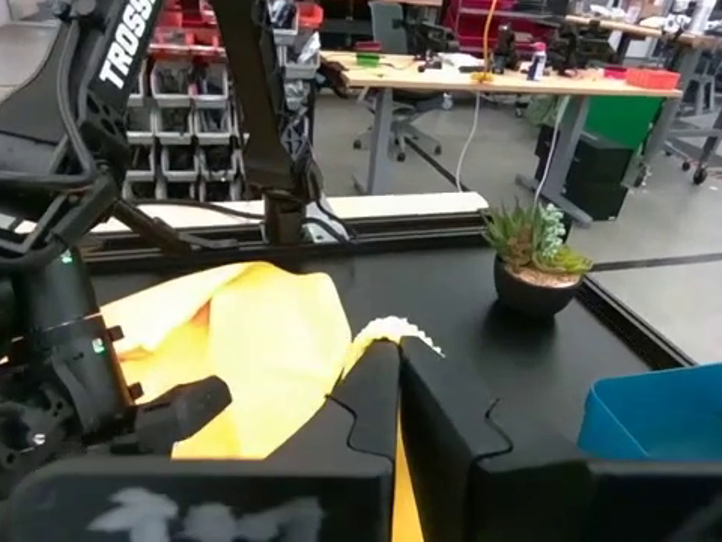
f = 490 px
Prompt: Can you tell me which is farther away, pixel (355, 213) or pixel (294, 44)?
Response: pixel (294, 44)

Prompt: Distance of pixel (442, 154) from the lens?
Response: about 3.47 m

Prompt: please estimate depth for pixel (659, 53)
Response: about 3.16 m

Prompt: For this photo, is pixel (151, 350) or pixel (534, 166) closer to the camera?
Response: pixel (151, 350)

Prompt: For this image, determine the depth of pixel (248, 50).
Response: about 0.46 m

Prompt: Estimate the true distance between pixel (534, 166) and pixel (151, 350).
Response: about 3.39 m

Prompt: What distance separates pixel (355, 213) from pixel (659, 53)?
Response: about 3.35 m

